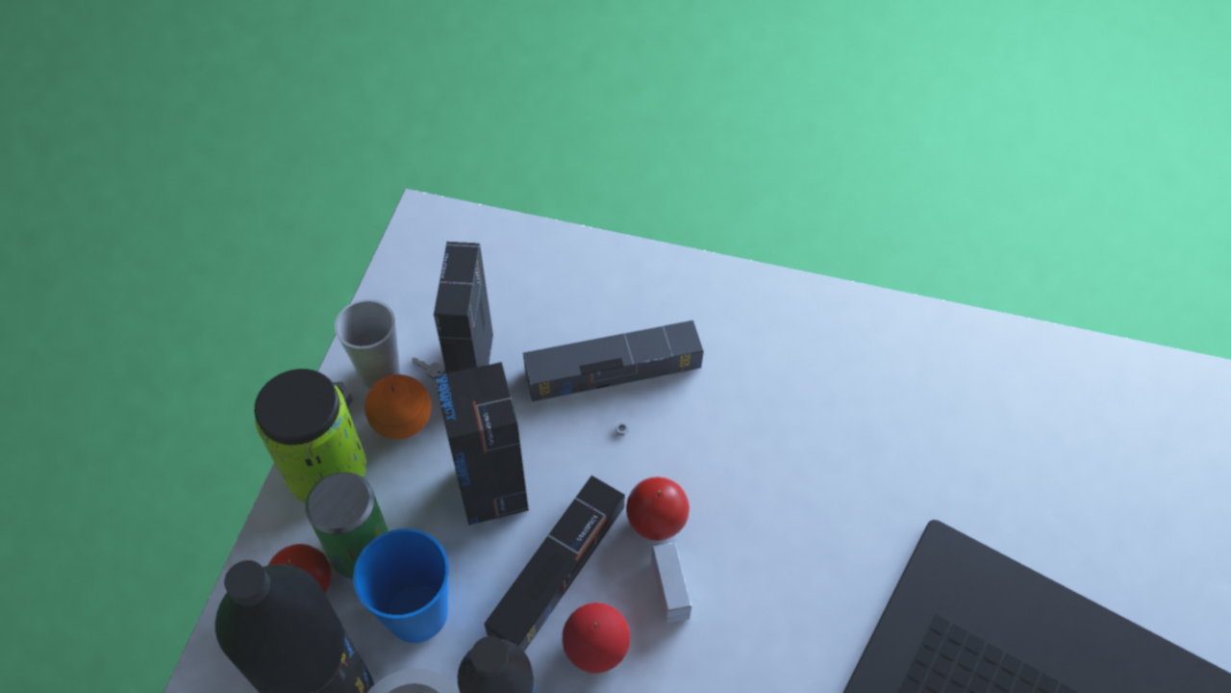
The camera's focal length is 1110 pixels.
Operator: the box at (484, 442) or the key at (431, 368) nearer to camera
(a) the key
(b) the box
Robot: b
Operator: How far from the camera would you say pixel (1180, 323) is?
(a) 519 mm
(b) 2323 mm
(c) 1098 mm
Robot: b
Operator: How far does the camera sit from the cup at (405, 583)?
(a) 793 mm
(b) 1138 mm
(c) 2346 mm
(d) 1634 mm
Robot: b
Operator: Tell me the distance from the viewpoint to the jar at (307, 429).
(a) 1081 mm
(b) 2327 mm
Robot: a
